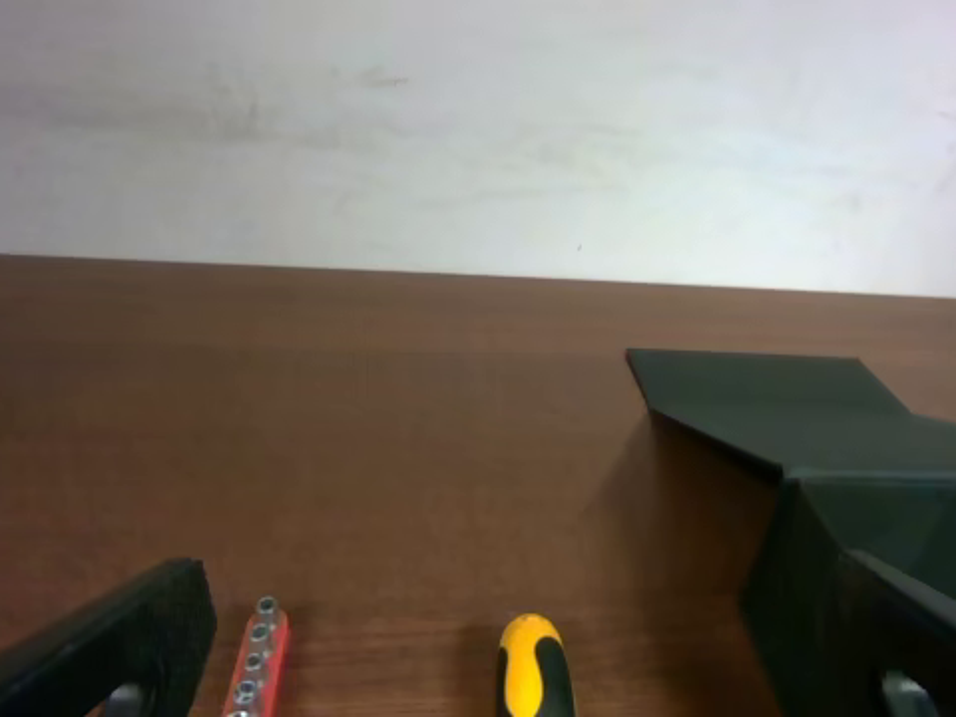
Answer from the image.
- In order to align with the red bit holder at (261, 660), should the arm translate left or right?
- My answer: left.
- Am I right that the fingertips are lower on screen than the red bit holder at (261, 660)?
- No.
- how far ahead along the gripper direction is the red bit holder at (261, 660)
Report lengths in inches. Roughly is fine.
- Estimated 4 in.
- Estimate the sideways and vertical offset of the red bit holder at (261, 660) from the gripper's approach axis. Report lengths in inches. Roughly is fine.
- The gripper should go 4 in left and 6 in down.
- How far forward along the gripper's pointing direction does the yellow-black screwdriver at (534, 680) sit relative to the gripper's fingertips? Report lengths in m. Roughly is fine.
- It's 0.09 m.
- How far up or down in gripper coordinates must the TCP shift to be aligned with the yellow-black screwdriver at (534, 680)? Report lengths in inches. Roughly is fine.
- Shift 5 in down.
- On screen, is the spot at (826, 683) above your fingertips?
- No.
